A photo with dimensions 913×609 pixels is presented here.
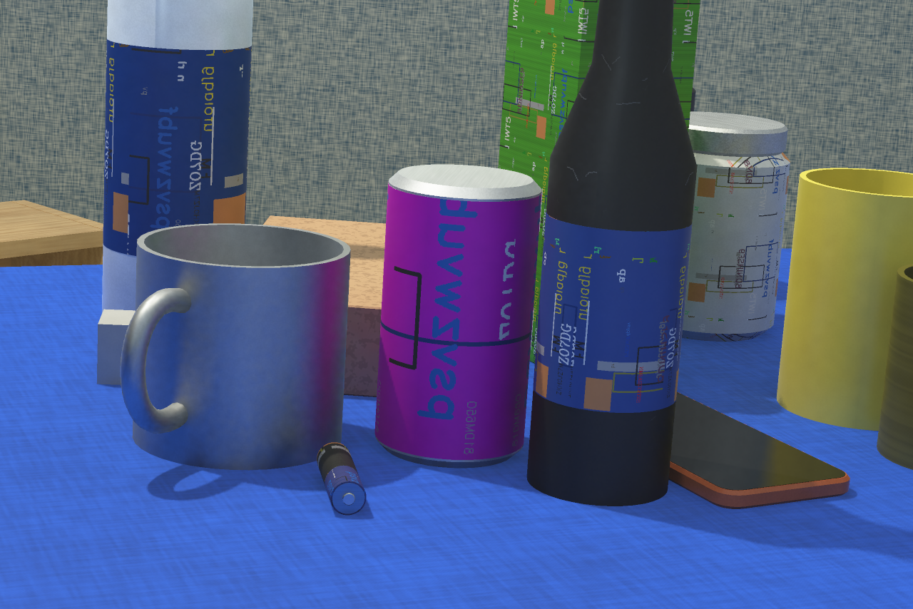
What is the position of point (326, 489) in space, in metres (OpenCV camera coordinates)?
(-0.052, 0.074, 0.763)

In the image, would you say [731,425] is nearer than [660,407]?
No

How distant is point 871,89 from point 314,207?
116.1cm

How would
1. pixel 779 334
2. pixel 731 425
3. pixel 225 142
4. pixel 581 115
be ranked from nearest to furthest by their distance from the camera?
pixel 581 115
pixel 731 425
pixel 225 142
pixel 779 334

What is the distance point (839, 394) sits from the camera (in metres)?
0.911

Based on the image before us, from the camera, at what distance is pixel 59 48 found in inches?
150.94

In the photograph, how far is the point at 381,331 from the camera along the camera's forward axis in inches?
32.44

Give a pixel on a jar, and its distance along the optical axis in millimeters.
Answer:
(735,225), 1042 millimeters

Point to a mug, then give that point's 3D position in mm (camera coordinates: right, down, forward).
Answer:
(237, 345), at (-90, 17, 783)

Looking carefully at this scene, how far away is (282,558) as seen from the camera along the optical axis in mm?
701

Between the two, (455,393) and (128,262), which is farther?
(128,262)

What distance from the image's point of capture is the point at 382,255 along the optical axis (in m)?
1.018

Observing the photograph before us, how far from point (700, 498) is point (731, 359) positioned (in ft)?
0.785

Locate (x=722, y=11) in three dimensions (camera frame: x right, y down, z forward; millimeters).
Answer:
(535, -589, 3822)

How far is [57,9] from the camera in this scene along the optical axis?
3816mm

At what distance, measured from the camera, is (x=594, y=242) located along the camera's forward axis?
757 mm

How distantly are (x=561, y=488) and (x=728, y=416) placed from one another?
0.137 metres

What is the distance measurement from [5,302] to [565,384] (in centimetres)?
40.4

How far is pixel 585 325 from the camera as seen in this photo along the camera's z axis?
0.765 m
